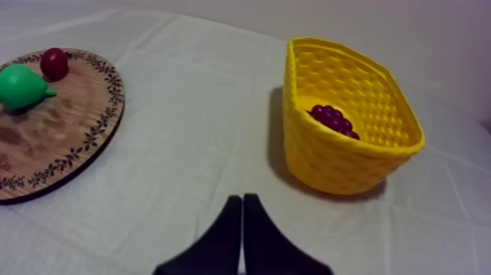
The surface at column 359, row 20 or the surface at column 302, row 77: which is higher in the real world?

The surface at column 359, row 20.

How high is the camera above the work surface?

10.2 inches.

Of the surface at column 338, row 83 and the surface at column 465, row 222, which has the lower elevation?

The surface at column 465, row 222.

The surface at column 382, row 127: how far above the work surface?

2.0 inches.

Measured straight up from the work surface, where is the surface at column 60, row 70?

0.6 inches.

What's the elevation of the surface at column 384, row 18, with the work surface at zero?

5.3 inches.

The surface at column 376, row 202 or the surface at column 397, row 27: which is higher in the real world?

The surface at column 397, row 27.

